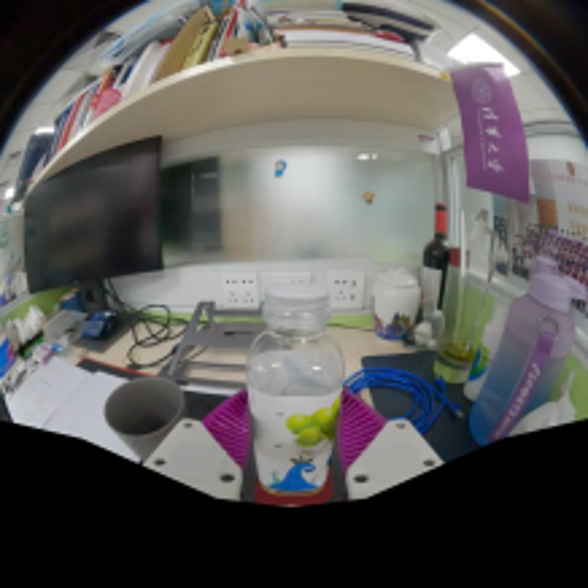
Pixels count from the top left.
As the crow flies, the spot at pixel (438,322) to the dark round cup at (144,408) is 45 centimetres.
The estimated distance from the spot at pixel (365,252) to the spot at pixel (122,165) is 61 centimetres.
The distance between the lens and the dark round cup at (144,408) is 19 centimetres.
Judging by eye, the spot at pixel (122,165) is 37 centimetres from the camera.
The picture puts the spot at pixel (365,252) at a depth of 51 centimetres.
